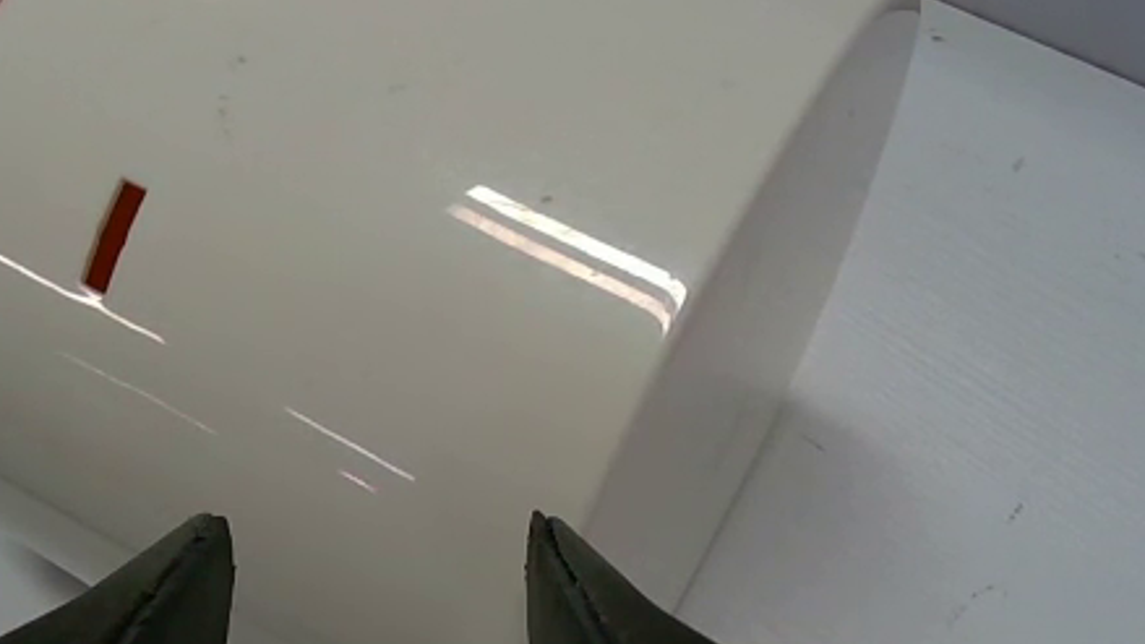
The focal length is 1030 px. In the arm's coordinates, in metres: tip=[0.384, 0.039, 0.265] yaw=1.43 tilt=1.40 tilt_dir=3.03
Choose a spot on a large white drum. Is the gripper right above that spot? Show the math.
Large white drum: pixel (382, 191)
Spot straight below the gripper: (426, 633)
Gap right in the picture ≈ -0.001 m
Gap up in the picture ≈ 0.070 m
Picture right, in the arm's axes = (cos(yaw), sin(yaw)) = (cos(1.43), sin(1.43)) = (0.140, 0.990)
Picture up, in the arm's axes = (-sin(yaw), cos(yaw)) = (-0.990, 0.140)
Move = gap right * picture right + gap up * picture up = -0.001 * (0.140, 0.990) + 0.070 * (-0.990, 0.140) = (-0.069, 0.009) m
New position = tip + move = (0.384, 0.039) + (-0.069, 0.009) = (0.315, 0.048) m
Length of the move = sqrt((-0.069)^2 + 0.009^2) = 0.070 m
Lined up (within 0.02 m)? 0.070 >= 0.02, so no
